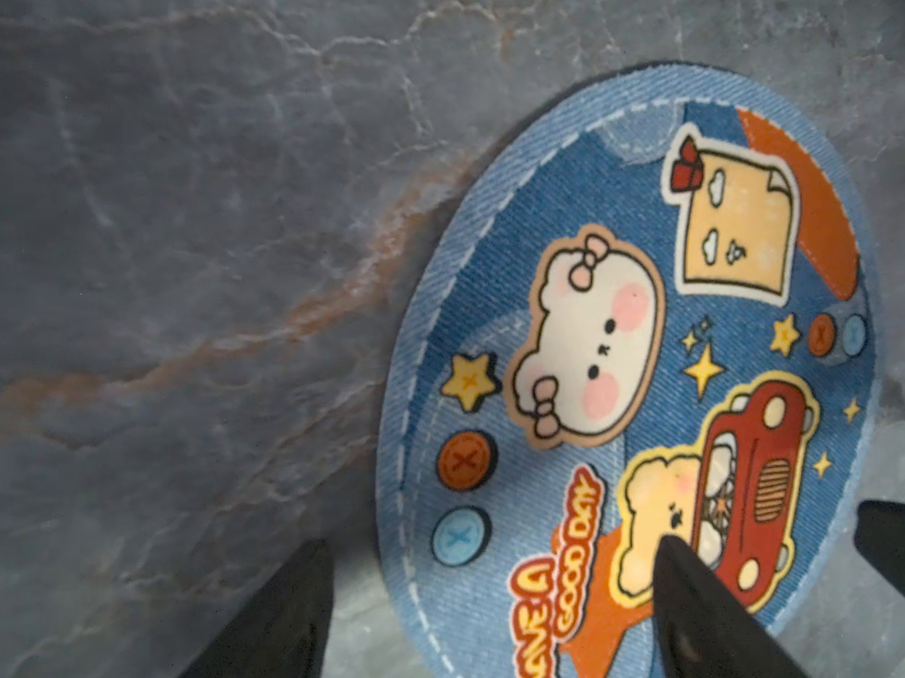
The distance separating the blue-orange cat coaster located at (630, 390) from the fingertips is 55 mm.
